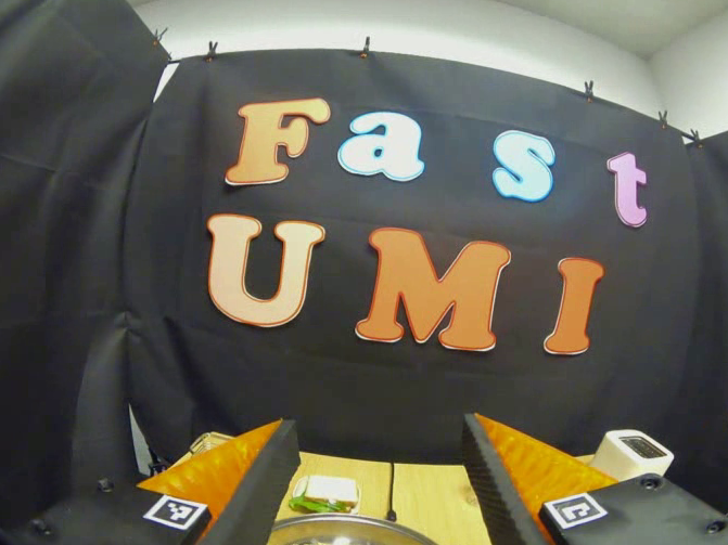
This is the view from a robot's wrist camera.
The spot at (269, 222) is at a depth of 83 cm.
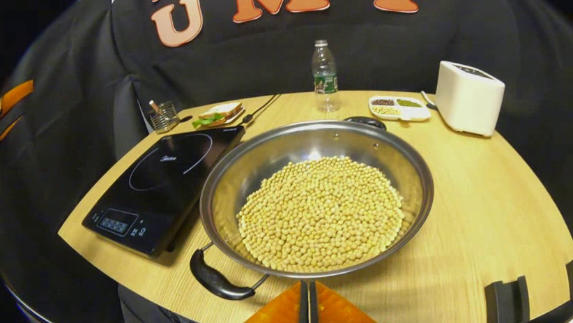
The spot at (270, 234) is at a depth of 25 cm.
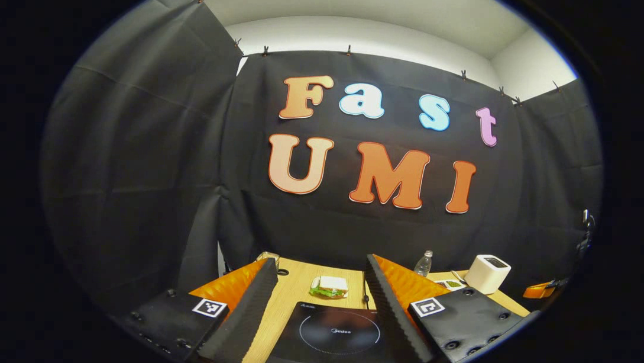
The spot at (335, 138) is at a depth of 84 cm.
